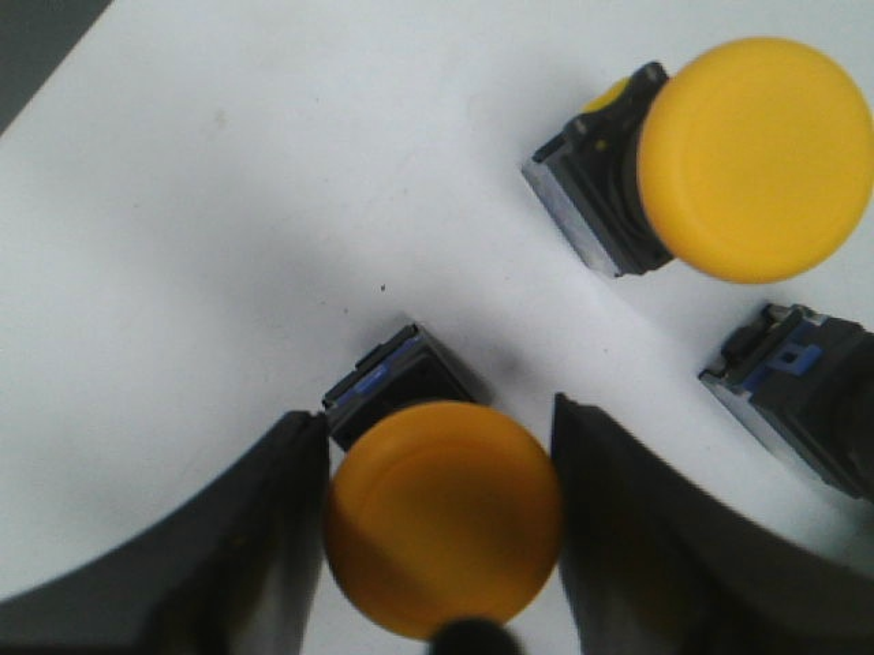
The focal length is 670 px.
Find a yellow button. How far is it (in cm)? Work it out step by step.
Location: (757, 150)
Edges: (755, 38), (755, 281)
Apparent span = 281 - 38 = 243 px
Real span ~ 3.7 cm
Distance from the camera = focal length * real span / apparent span = 670 * 3.7 / 243 = 10.2 cm
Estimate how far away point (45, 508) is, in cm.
17.1
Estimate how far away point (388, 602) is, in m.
0.105
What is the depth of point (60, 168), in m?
0.164
